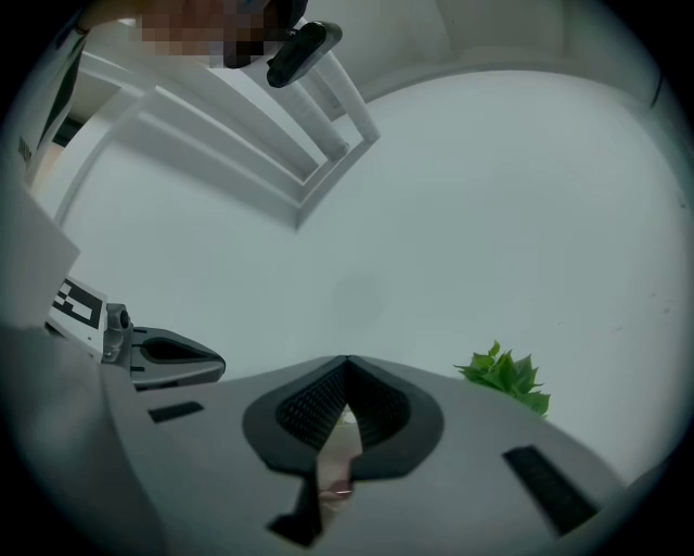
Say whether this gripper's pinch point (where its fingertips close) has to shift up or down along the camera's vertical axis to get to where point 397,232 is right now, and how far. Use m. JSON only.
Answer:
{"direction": "up", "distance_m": 0.206}

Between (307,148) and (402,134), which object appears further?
(307,148)

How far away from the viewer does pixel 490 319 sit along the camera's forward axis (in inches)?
13.43

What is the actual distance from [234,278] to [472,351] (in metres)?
0.810

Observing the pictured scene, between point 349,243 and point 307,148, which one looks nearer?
point 349,243

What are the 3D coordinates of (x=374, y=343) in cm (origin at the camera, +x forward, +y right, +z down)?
(50.7, 9.0, 21.5)

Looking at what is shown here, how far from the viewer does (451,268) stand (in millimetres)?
423

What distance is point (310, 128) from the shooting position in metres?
0.597

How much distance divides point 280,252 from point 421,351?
2.288 feet

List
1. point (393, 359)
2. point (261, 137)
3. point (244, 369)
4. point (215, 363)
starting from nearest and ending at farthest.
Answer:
point (215, 363) < point (393, 359) < point (244, 369) < point (261, 137)

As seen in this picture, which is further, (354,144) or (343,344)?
(354,144)

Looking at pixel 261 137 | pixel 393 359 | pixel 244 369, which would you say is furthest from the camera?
pixel 261 137

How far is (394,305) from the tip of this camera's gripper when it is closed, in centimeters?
42.0

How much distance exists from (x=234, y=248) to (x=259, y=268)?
0.433 ft

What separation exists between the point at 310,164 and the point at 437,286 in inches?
36.10

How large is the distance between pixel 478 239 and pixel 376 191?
41.0 centimetres

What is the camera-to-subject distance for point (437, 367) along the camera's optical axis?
39.2 centimetres

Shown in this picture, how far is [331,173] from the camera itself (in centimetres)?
76.3

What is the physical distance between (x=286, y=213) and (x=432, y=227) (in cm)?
67.9

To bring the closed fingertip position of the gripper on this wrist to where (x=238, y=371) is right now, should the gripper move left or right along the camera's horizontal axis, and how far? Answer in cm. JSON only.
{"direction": "left", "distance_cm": 40.9}

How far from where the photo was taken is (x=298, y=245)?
78.1 cm

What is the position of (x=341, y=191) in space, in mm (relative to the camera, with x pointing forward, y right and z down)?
(702, -27, -398)

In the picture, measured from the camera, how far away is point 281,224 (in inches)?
29.44

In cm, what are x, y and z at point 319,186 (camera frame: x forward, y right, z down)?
(79.1, -14.6, -48.5)

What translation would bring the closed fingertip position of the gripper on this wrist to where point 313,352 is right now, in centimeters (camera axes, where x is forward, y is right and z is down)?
(52.2, -12.8, 25.2)

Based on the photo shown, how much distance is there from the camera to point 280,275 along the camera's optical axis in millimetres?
720

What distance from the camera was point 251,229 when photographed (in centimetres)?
61.7
